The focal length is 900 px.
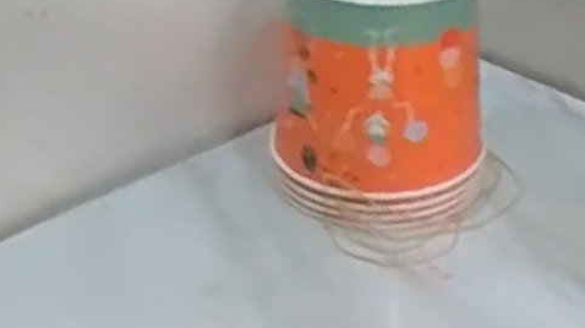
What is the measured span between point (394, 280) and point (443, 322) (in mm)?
49

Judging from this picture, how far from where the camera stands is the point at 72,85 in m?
0.645

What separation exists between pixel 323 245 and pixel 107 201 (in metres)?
0.162

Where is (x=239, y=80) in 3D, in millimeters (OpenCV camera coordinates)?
(-42, -68, 752)

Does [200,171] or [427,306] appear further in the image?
[200,171]

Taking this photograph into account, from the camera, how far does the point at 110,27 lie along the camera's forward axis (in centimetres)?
64.5

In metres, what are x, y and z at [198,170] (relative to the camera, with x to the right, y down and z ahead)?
(-0.070, 0.005, 0.703)

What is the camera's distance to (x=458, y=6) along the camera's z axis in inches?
23.27

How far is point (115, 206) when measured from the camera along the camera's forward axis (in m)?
0.656

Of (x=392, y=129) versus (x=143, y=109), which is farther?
(x=143, y=109)

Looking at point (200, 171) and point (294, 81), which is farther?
point (200, 171)

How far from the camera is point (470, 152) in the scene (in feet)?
2.112

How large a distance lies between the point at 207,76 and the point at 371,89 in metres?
0.185

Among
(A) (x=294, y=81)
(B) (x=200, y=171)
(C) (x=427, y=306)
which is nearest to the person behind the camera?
(C) (x=427, y=306)

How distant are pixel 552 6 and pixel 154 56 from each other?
34.0cm

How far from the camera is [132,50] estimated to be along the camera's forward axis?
2.208ft

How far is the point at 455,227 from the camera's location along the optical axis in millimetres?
630

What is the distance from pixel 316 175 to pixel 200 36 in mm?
158

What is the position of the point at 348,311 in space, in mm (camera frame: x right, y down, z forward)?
(35, 92, 560)

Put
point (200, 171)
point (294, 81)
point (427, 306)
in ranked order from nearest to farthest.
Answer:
point (427, 306) < point (294, 81) < point (200, 171)

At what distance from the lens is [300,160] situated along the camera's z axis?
64.4 centimetres

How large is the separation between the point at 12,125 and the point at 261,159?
0.608ft

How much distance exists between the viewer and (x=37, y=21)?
59.0 centimetres
